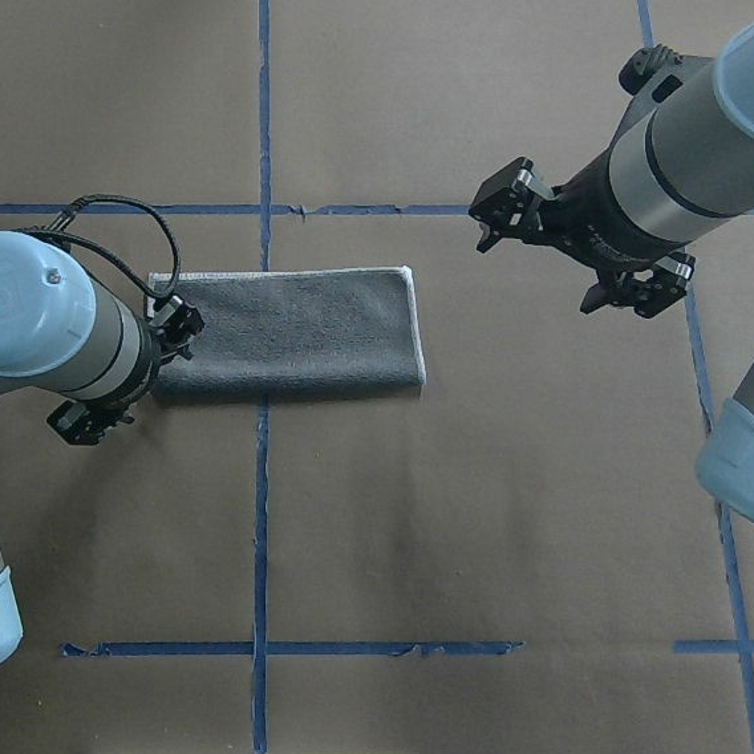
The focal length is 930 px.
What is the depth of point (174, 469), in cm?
81.0
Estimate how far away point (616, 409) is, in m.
0.829
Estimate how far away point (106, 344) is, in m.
0.564
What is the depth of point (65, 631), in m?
0.760
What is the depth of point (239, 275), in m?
0.863
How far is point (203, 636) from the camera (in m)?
0.758
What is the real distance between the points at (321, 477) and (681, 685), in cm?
33.4
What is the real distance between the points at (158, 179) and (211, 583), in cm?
38.6
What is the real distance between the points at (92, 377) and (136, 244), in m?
0.324
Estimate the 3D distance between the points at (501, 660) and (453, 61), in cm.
58.3
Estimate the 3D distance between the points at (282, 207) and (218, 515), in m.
0.300
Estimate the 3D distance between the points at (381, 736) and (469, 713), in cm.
7.2
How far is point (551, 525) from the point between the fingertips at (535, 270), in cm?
23.2
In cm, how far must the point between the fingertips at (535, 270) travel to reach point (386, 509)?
24.2
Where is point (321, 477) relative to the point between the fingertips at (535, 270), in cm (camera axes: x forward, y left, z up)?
9.6, 16.0, -17.5
